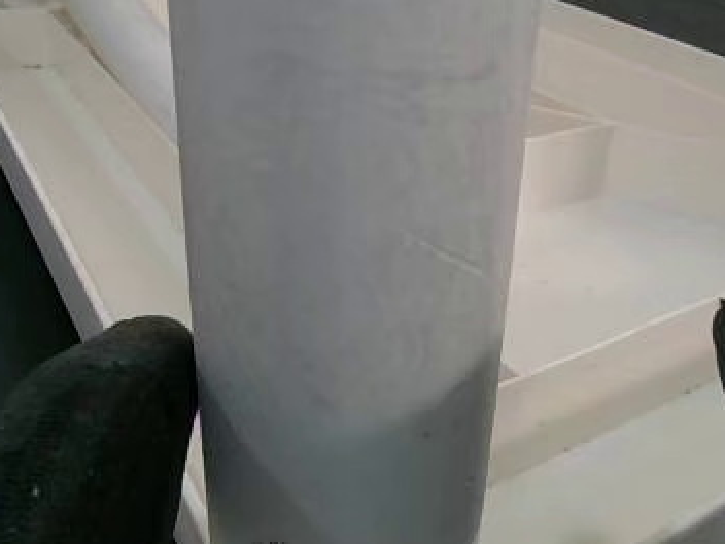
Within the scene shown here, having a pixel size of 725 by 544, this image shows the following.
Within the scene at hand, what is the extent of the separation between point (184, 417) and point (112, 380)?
11mm

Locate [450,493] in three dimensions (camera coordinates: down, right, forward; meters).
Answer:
(0.024, 0.010, 0.092)

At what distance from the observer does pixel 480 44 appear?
73mm

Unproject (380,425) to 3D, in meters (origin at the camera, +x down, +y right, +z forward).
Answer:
(0.015, 0.002, 0.085)

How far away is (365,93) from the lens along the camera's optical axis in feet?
0.24

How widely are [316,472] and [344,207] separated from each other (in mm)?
29

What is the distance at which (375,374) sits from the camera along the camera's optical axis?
0.272 feet

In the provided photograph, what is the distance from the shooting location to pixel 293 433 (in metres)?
0.09

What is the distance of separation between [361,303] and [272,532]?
2.9cm

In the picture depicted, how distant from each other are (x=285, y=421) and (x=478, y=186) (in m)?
0.03

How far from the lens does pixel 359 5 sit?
6.9 cm

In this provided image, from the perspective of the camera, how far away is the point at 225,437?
90 millimetres

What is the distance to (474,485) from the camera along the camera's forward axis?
0.10m

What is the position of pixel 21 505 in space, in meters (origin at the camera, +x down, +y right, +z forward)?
(0.018, -0.026, 0.065)

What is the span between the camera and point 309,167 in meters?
0.07

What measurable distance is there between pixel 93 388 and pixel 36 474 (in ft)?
0.04

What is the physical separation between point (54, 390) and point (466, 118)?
0.04m

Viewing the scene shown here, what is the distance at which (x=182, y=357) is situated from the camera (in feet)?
0.29
